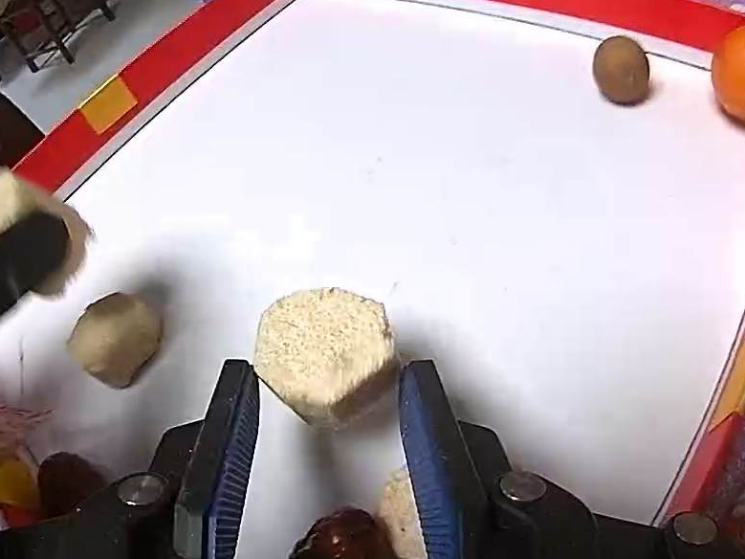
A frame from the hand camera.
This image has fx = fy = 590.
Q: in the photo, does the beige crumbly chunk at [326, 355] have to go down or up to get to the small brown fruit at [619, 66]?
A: up
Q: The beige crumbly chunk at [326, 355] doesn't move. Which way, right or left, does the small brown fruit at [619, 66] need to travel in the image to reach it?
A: left
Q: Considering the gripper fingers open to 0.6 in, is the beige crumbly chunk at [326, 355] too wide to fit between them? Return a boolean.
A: True
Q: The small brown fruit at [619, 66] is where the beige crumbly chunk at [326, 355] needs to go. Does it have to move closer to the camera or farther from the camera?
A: farther
